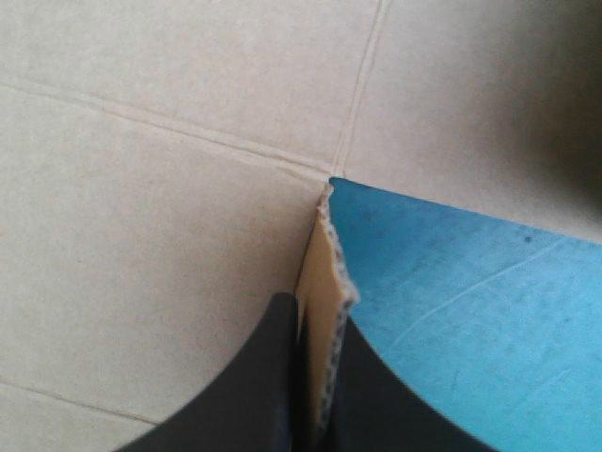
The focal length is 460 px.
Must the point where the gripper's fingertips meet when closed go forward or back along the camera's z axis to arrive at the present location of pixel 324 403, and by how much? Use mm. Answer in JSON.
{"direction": "back", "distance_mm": 45}

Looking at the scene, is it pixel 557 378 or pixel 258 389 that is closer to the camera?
pixel 258 389

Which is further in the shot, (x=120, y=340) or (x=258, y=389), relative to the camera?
(x=120, y=340)

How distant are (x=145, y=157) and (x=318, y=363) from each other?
0.094 m

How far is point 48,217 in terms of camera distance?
0.513ft

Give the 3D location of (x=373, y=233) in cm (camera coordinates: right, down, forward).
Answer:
(2.4, 0.9, 15.2)

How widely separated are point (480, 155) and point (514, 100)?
0.062ft

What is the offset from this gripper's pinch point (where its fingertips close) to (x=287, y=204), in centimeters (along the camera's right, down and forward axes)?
(-0.5, -3.2, 2.9)

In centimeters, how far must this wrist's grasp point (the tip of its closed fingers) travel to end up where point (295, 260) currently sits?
3.5

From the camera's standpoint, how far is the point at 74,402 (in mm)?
169

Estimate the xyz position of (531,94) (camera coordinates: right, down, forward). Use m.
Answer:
(0.069, -0.033, 0.140)

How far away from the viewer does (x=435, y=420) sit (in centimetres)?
6.8

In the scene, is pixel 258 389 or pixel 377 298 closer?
pixel 258 389

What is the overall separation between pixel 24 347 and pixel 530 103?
0.612 feet

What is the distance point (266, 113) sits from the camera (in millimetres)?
146

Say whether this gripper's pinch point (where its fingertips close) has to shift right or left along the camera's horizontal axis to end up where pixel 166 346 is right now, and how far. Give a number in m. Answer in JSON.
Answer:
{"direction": "left", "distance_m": 0.048}

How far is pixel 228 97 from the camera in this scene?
0.146 metres

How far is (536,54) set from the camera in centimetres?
13.7

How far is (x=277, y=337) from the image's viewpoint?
9.4 centimetres

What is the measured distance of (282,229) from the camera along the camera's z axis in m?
0.153

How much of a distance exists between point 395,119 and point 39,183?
11.7 centimetres

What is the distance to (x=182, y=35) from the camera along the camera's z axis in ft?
0.468

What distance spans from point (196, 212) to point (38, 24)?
0.075m

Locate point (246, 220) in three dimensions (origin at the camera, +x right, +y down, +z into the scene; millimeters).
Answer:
(-17, 5, 153)

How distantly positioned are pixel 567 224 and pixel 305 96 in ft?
0.300
